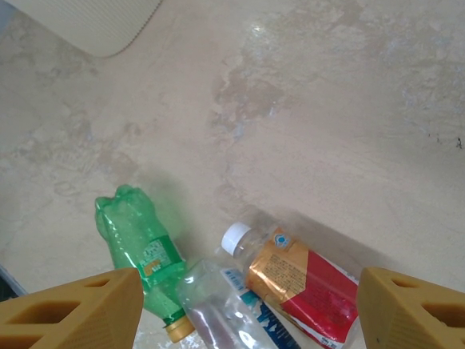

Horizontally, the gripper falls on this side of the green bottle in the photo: right
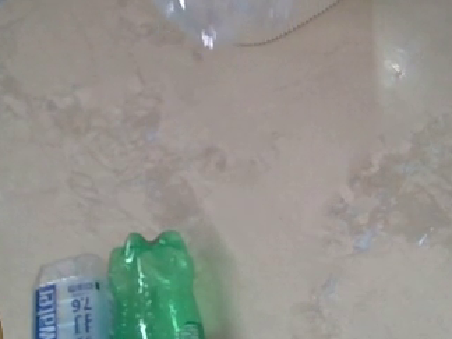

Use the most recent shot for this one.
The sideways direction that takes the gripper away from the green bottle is right.
